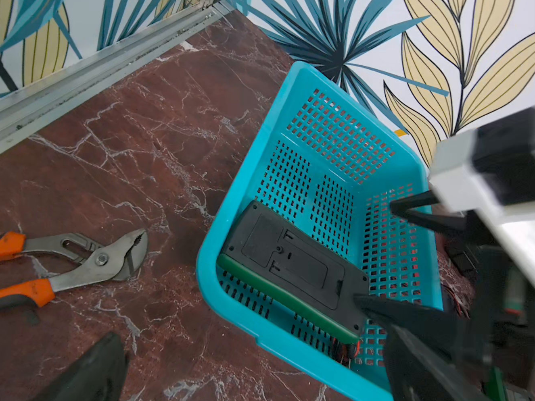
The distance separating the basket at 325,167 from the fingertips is 406 millimeters.
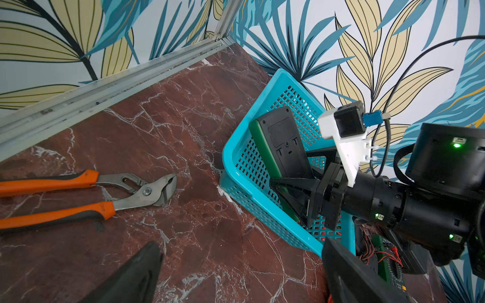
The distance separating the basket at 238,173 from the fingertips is 135 millimeters.
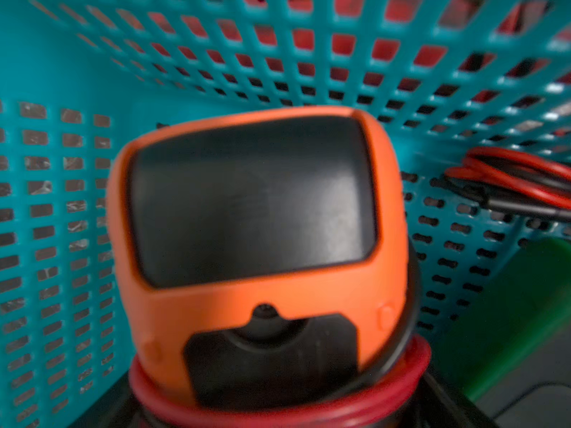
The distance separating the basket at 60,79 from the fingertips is 137 millimeters.
